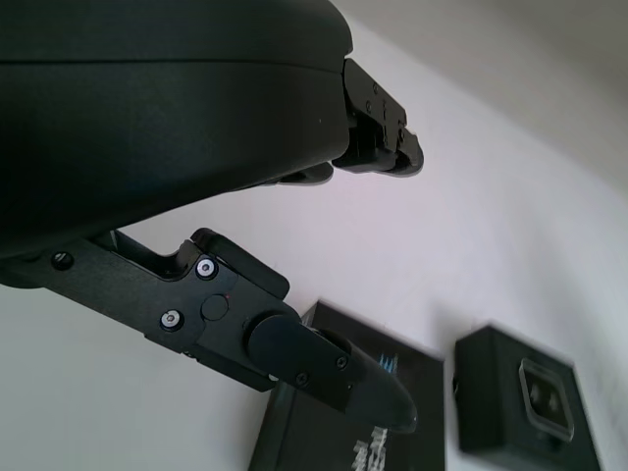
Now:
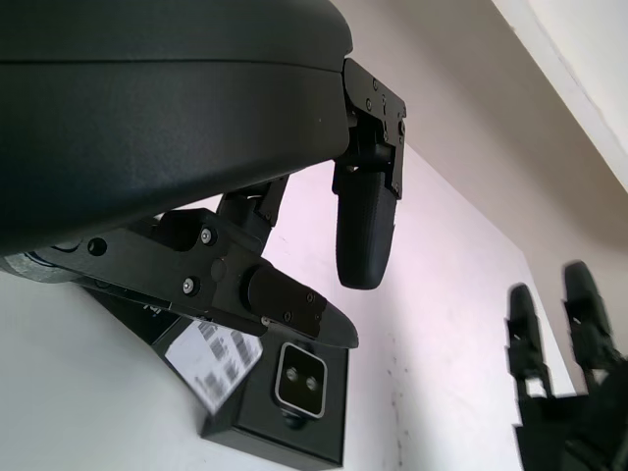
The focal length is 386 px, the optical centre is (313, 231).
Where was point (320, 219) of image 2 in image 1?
[511, 225]
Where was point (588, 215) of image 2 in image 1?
out of view
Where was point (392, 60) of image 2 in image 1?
[546, 47]
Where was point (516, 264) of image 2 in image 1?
out of view
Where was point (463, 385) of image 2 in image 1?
out of view
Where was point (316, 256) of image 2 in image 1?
[517, 262]
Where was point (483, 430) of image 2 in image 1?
out of view
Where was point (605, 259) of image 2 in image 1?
out of view
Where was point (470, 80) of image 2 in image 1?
out of view
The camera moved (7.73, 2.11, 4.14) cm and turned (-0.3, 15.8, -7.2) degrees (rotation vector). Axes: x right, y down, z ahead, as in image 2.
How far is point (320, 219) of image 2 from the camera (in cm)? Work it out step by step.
In image 1: (511, 225)
Lens distortion: small
With the camera's turn undone = (511, 225) rotated by (0.3, -15.8, 7.2) degrees = (390, 240)
Parallax in x = 390 − 320 = 70 px
Pixels from centre = 390 − 313 = 77 px
Depth = (focal length × move right − pixels from centre × move ahead) / parallax = (386 × 7.73 − 77 × 4.14) / 70 = (2983.78 − 318.78) / 70 = 2665 / 70 = 38.1 cm
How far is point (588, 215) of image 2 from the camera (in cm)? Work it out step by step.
In image 1: out of view, so can't triangulate
Estimated depth ≈ 66.9 cm
